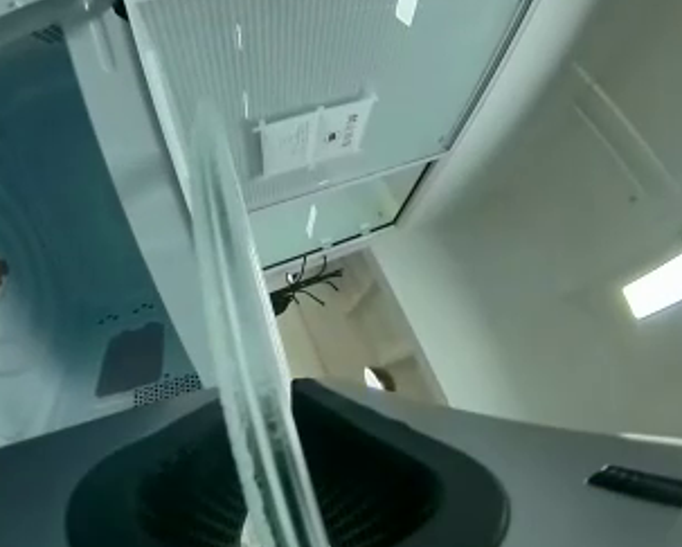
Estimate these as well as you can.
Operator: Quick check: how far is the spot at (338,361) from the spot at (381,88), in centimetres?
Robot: 416.9 cm
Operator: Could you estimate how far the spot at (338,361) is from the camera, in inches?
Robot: 191.1 in
